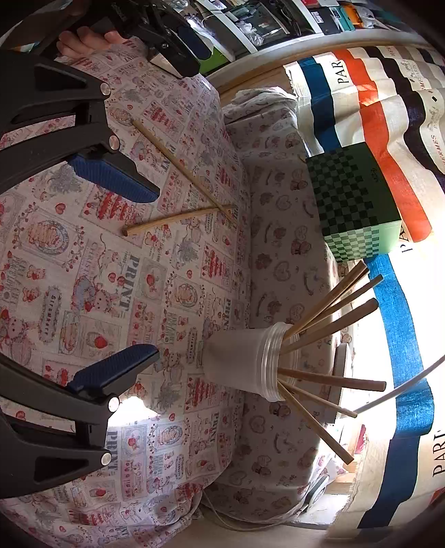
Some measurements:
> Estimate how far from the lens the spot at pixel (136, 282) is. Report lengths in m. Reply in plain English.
0.196 meters, roughly.
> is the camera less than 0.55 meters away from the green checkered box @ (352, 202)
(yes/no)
Yes
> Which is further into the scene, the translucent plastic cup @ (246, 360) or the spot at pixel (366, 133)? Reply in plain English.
The farther one is the spot at pixel (366, 133).
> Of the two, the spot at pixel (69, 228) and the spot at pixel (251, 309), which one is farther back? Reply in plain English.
The farther one is the spot at pixel (251, 309).
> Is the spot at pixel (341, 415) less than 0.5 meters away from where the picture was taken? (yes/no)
Yes
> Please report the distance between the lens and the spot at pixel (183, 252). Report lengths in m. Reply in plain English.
Estimated at 0.255 meters.
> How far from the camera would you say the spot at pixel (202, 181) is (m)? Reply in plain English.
Roughly 0.304 meters.
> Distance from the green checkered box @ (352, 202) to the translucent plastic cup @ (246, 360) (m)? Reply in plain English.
Roughly 0.273 meters in a straight line.
